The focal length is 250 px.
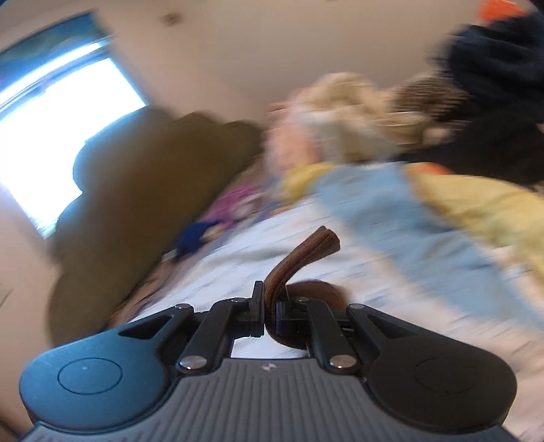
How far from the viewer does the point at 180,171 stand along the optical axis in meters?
1.394

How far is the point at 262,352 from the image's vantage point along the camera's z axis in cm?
25.0

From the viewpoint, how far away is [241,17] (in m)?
1.325

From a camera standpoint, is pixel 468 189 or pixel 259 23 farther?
pixel 259 23

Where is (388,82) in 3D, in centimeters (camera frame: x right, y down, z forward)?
(73.8, -92.1, 126.8)

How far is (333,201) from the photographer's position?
14.28 inches

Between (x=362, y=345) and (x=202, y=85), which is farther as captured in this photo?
(x=202, y=85)

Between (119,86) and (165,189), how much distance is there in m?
0.901

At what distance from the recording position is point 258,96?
1.780 m

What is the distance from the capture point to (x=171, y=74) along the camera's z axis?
5.098 ft

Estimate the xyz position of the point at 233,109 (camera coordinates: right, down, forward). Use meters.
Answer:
(-0.288, -0.944, 1.834)

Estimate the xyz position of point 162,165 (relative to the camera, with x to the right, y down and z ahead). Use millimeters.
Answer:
(-614, -363, 1320)

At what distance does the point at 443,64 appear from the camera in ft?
1.241

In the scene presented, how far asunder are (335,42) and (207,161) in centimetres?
113.6

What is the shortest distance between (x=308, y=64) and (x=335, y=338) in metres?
1.786

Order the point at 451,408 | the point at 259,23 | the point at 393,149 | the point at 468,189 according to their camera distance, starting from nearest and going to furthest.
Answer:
the point at 451,408 → the point at 468,189 → the point at 393,149 → the point at 259,23

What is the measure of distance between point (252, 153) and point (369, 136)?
1.473m

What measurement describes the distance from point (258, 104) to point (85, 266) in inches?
64.97

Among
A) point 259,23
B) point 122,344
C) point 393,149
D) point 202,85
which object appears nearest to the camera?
point 122,344

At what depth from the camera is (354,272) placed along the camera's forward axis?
0.776 ft

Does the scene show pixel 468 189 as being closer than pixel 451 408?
No

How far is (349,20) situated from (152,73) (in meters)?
1.398

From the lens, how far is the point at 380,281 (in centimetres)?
21.0
